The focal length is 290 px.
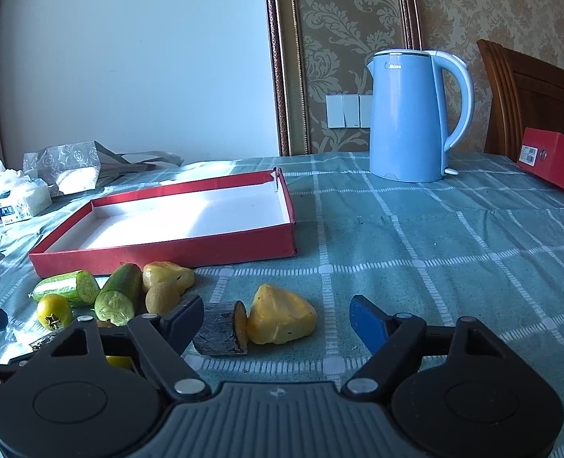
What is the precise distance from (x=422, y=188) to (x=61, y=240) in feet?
1.790

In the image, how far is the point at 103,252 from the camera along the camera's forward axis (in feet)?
0.826

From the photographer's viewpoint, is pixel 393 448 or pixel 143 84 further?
pixel 143 84

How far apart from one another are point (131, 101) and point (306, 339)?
0.912m

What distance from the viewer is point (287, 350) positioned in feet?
0.589

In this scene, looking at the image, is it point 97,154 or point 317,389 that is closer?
point 317,389

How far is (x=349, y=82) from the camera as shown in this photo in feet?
2.250

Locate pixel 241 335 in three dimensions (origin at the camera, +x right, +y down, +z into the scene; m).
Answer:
(-0.024, 0.065, 0.170)

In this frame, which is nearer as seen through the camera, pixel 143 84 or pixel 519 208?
pixel 519 208

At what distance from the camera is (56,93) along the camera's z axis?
30.31 inches

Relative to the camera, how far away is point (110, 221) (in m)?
0.396

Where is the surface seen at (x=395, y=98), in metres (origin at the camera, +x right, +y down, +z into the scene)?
(0.192, -0.219, 0.436)

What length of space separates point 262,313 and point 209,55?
2.570ft

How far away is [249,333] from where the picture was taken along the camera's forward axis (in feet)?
0.583

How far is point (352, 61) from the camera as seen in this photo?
662 millimetres

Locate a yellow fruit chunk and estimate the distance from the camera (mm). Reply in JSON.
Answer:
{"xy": [279, 320], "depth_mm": 173}

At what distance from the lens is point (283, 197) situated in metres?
0.365

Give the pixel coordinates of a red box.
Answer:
(559,160)

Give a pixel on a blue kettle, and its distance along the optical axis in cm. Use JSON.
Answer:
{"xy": [409, 117], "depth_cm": 43.5}

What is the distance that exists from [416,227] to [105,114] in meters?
0.970
